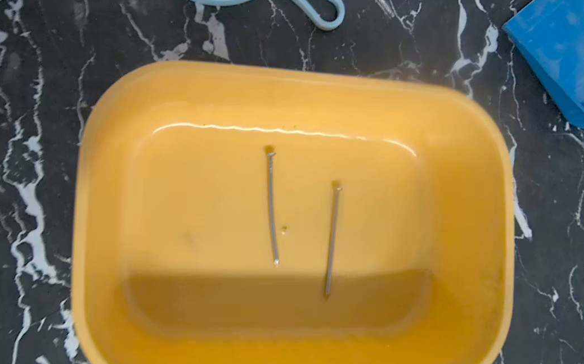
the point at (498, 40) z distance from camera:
33 cm
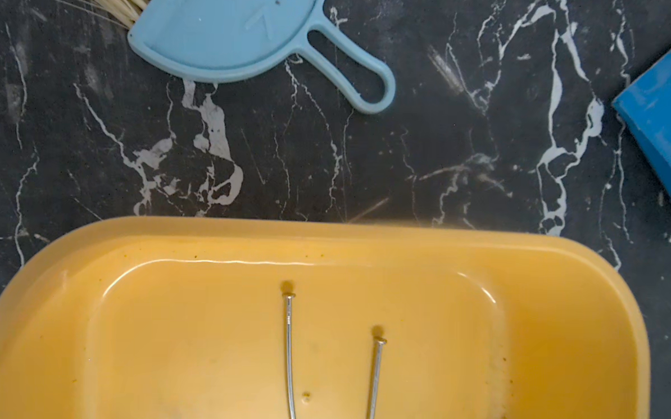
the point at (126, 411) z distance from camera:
16 cm
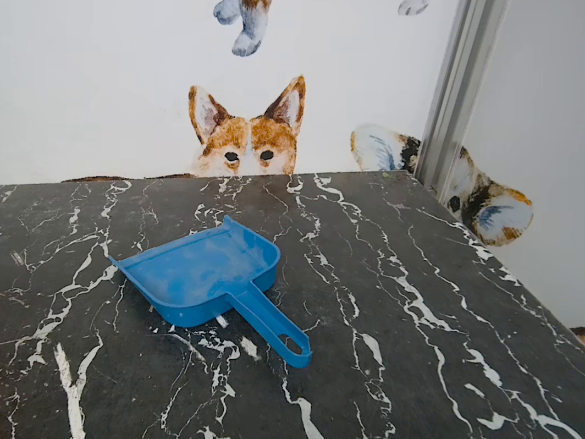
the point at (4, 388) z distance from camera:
20 cm
